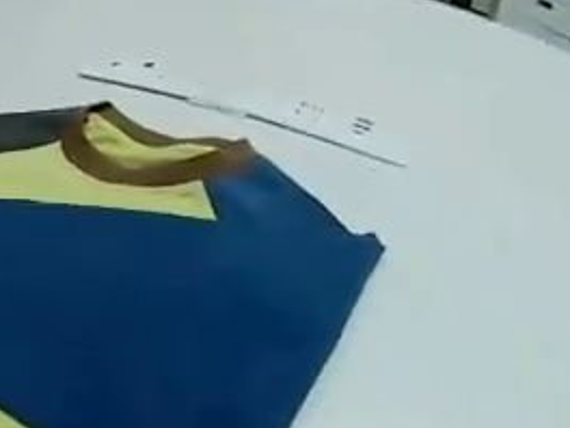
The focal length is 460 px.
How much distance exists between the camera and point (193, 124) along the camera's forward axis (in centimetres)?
31.5

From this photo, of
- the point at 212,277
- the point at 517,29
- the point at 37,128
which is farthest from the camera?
the point at 517,29

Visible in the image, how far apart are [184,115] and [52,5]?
451 millimetres

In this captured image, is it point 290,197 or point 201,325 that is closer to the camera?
point 201,325

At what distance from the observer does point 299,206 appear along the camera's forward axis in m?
0.250

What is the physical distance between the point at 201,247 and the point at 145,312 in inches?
1.81

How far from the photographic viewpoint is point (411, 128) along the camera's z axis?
1.136ft

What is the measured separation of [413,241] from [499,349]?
77mm

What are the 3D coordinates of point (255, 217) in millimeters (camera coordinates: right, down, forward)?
(-15, 2, 239)

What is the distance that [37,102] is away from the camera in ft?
1.090

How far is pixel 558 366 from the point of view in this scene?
192 mm

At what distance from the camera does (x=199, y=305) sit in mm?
190

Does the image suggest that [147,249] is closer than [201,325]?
No

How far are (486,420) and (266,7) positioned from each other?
553 millimetres

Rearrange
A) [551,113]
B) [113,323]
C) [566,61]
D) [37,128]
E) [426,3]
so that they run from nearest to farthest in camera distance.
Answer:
[113,323] → [37,128] → [551,113] → [566,61] → [426,3]

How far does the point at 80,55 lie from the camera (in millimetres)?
414

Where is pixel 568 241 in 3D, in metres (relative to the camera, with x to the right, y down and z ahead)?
(0.196, 0.012, 0.270)

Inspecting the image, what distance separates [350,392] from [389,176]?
0.519 ft

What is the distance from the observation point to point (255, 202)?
248 millimetres

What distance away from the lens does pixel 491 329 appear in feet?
0.675

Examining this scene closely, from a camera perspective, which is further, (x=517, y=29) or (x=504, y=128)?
(x=517, y=29)

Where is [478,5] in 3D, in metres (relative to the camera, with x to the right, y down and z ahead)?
(1.827, -1.966, 3.666)

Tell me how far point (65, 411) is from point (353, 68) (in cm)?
38.6
